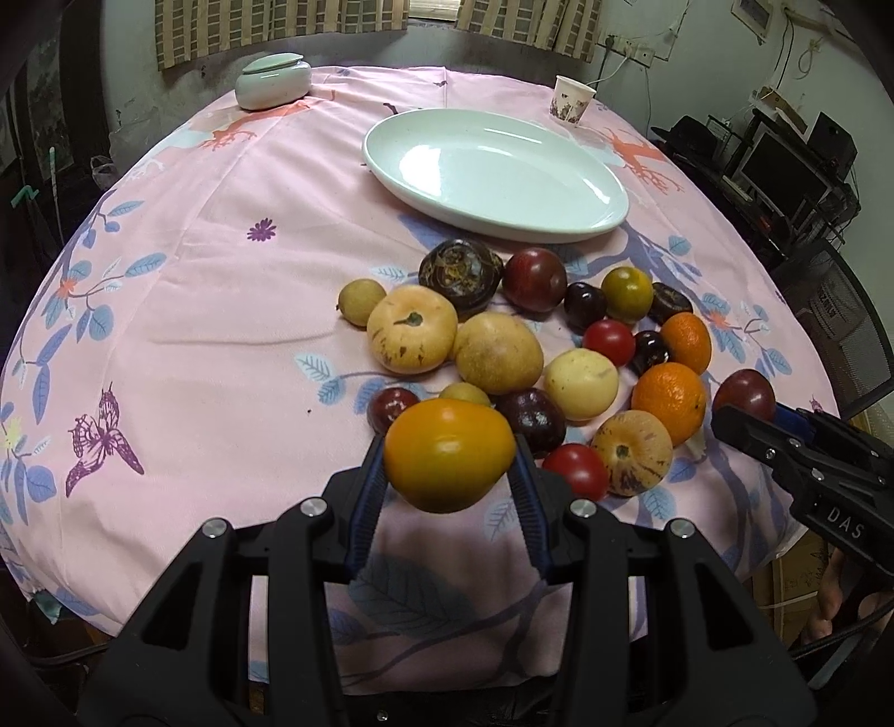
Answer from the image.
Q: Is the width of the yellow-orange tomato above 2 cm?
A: Yes
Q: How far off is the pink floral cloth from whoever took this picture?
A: 15.3 cm
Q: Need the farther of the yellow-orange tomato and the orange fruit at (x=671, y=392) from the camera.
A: The orange fruit
